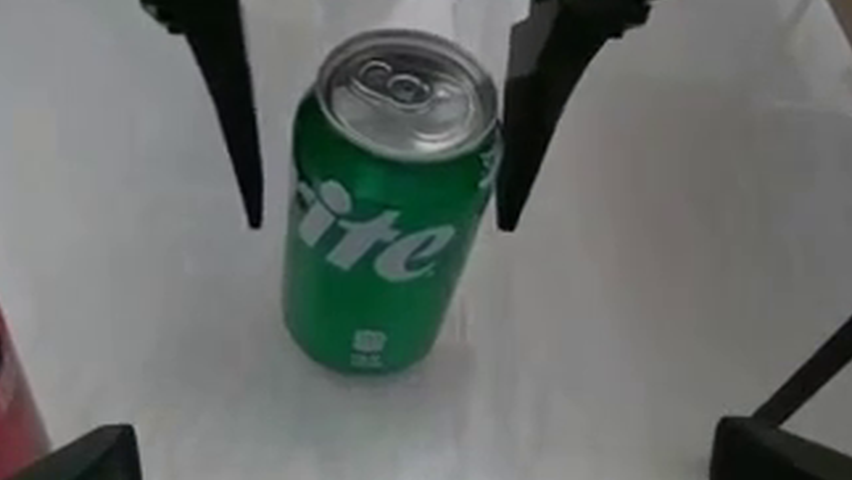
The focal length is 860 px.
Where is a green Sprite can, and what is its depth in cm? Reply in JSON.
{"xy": [391, 199], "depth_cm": 25.5}
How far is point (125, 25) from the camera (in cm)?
45.0
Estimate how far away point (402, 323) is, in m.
0.31
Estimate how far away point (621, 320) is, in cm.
37.7
